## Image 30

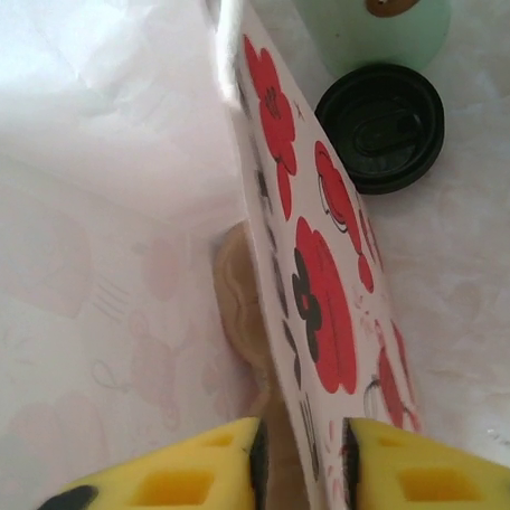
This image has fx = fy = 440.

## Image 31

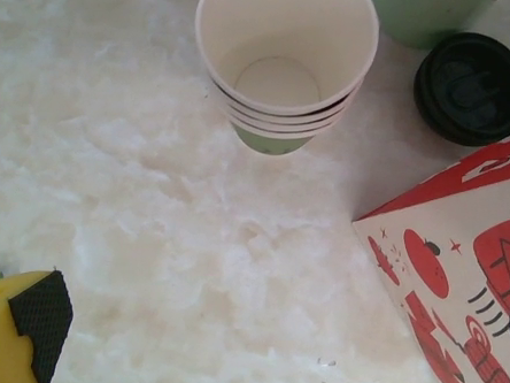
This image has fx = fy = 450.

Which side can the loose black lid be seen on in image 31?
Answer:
Right.
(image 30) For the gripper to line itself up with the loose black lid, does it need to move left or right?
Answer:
Right.
